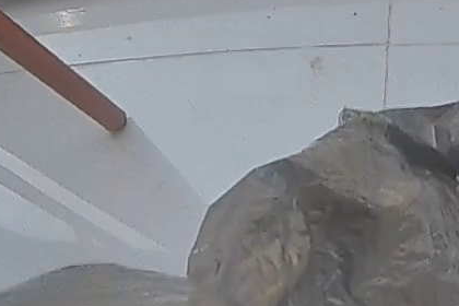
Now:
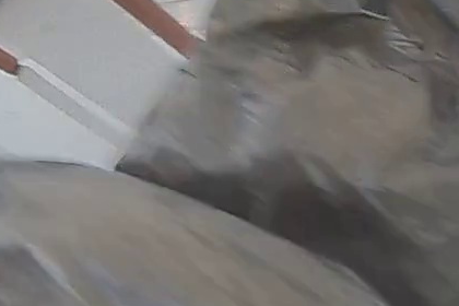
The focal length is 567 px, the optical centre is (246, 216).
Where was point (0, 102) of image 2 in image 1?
out of view
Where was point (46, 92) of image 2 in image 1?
out of view
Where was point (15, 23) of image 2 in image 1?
out of view
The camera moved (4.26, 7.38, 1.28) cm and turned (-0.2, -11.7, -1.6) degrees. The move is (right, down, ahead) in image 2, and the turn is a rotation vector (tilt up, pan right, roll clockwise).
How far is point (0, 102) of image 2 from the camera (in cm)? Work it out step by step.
Same point in image 1: out of view, so can't triangulate
Depth ≈ 79.4 cm
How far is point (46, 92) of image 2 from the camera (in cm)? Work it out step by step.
Same point in image 1: out of view, so can't triangulate
Depth ≈ 74.0 cm
